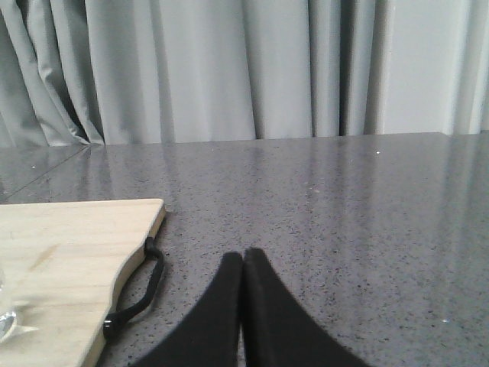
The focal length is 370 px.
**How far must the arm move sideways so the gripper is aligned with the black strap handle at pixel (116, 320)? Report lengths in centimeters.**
Left: 8.1 cm.

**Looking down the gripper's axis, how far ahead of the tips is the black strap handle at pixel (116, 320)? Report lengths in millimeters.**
About 92 mm.

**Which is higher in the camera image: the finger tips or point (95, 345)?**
The finger tips.

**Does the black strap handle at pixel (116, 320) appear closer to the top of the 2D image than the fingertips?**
No.

